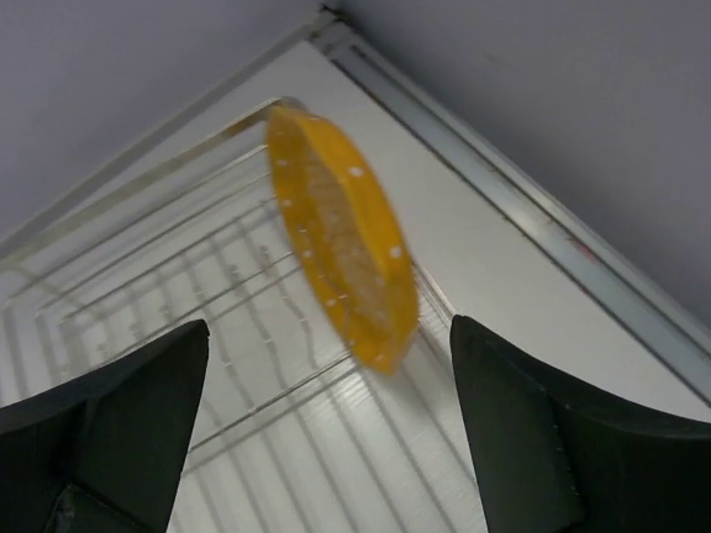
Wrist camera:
Depth estimate for the spot at pixel (77, 64), please. (Unit: mm) Answer in JSON.
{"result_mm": 461}
The spot at pixel (664, 58) vs the spot at pixel (1, 62), which is nearer the lens? Answer in JSON.
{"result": "spot at pixel (664, 58)"}
Range to the spot at pixel (263, 172)? (Unit: mm) Answer in JSON.
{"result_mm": 505}
Note to self: check how much farther the spot at pixel (4, 269) is from the camera than the spot at pixel (617, 328). (Unit: mm) Answer in JSON.
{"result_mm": 117}
